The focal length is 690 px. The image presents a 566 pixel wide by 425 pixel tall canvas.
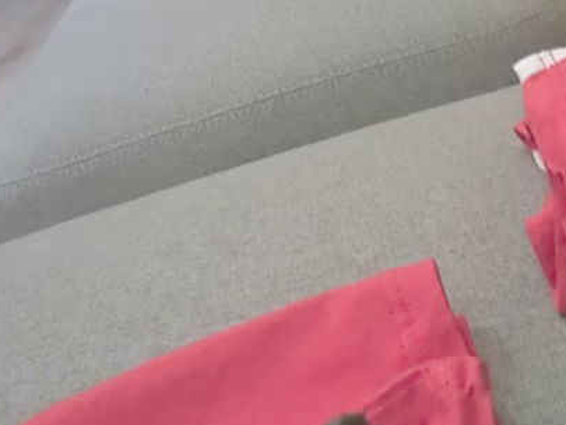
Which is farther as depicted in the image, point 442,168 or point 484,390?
point 442,168

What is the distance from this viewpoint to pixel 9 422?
0.868 ft

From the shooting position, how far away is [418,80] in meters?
0.575

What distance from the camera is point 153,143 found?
0.616 m

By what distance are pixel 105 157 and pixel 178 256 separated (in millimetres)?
314

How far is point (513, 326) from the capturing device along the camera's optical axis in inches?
8.29

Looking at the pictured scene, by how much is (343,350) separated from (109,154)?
452 millimetres

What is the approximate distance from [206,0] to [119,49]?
0.093 metres

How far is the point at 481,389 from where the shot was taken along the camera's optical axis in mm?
166

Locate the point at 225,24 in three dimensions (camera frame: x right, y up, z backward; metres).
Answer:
(-0.042, 0.157, -0.685)

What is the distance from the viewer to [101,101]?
25.99 inches

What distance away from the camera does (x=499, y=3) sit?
591 millimetres

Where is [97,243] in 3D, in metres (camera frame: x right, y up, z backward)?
(-0.086, -0.018, -0.378)

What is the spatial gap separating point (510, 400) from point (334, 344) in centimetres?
5.4

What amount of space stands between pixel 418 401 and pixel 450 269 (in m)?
0.085

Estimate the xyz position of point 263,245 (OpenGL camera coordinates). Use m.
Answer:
(-0.008, -0.014, -0.308)

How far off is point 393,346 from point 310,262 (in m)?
0.091

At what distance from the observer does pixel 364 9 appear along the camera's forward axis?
628 millimetres

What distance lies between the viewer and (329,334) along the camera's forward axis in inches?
8.15
